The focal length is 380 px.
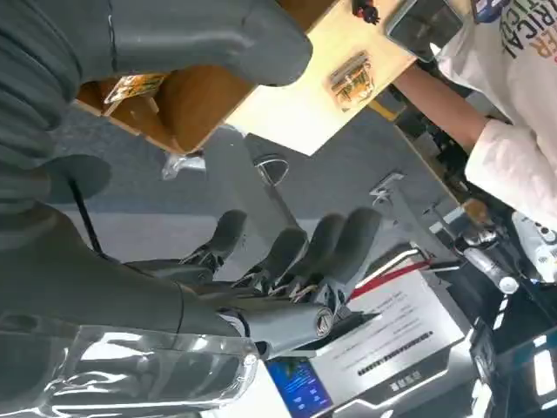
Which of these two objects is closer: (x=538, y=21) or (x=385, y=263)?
(x=538, y=21)

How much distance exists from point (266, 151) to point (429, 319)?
462.7 centimetres

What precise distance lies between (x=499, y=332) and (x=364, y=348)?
2.040m

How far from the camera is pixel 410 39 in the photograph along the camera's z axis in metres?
0.514

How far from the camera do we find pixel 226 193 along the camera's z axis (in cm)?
154.0

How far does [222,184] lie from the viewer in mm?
1562

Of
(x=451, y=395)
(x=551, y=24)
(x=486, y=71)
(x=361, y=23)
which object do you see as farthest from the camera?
(x=451, y=395)

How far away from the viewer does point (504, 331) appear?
5.327m

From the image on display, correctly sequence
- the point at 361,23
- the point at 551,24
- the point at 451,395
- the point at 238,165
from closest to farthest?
the point at 361,23 → the point at 551,24 → the point at 238,165 → the point at 451,395

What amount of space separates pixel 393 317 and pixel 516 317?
1.820m

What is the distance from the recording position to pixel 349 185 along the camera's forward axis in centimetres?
318.0

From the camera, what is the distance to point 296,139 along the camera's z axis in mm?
606

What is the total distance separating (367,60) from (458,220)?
5.784 m

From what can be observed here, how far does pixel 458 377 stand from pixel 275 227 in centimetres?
515.3

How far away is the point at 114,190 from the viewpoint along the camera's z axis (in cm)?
168.8

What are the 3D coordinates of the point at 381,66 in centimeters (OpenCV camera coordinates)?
(15.6, -21.4, 55.7)

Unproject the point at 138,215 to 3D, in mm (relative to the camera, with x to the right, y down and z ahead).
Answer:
(-693, 33, 1924)

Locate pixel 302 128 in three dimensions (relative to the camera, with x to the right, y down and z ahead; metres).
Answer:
(0.038, -0.125, 0.584)

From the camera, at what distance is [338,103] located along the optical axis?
56.5cm

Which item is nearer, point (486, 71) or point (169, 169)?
point (486, 71)

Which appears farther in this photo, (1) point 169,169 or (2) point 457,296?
(2) point 457,296

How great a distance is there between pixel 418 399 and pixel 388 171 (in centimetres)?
381.1

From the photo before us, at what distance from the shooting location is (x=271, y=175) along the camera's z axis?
7.562 feet
